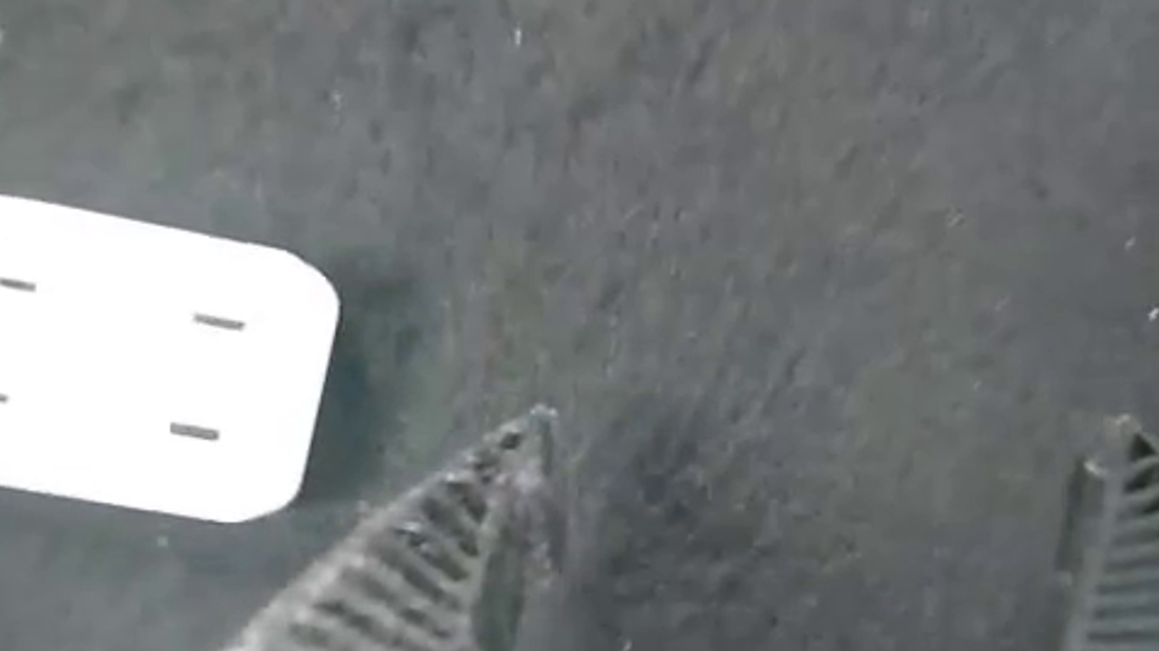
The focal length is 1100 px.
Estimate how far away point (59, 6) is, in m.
0.140
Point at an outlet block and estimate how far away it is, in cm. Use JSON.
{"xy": [95, 353], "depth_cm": 12.1}
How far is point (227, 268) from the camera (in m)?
0.125
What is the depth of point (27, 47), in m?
0.139
